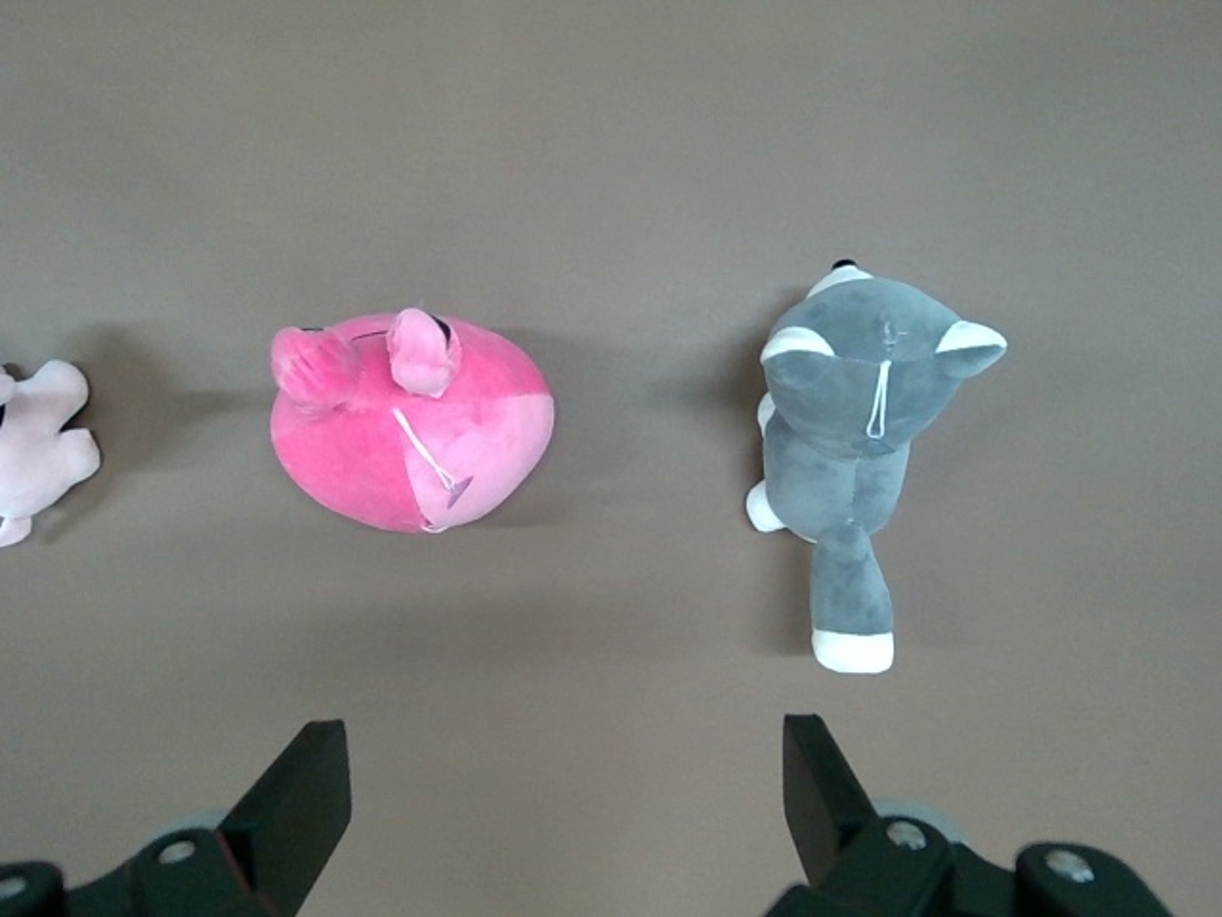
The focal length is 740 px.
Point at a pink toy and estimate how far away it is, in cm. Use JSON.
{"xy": [413, 423], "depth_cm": 43.1}
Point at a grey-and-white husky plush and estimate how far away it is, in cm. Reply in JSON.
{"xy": [860, 411], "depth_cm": 43.6}
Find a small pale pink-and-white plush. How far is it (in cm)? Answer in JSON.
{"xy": [39, 449], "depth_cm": 54.5}
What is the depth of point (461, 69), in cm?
56.5
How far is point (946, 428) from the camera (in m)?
0.575
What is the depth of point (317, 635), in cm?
59.9
